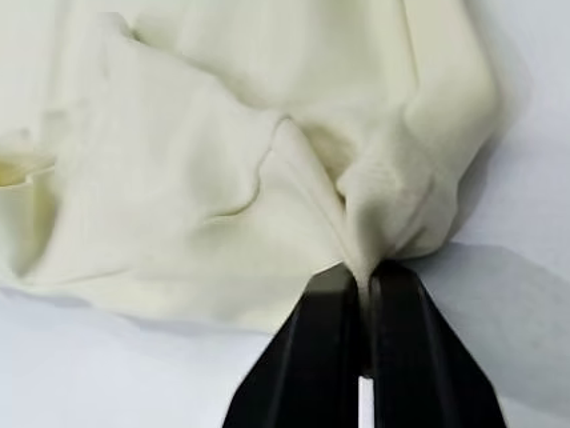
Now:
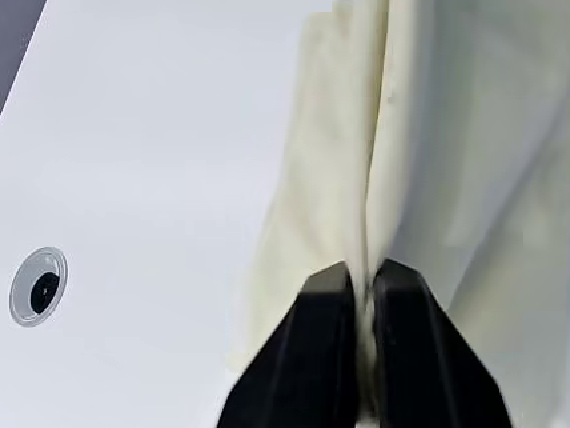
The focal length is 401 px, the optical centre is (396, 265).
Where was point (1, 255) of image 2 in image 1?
out of view
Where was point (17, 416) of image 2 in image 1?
out of view
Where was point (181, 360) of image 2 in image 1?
out of view
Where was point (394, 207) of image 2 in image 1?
moved
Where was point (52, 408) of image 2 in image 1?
out of view
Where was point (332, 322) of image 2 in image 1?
on the gripper
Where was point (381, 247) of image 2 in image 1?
moved
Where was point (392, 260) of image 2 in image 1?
on the gripper
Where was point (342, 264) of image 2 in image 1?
on the gripper
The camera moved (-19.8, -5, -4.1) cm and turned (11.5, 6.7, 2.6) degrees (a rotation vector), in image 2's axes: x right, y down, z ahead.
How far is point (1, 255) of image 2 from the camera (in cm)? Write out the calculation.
Same point in image 1: out of view, so can't triangulate
Depth by eye ≈ 34.7 cm
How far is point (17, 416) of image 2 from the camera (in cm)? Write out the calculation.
Same point in image 1: out of view, so can't triangulate
Depth by eye ≈ 29.4 cm
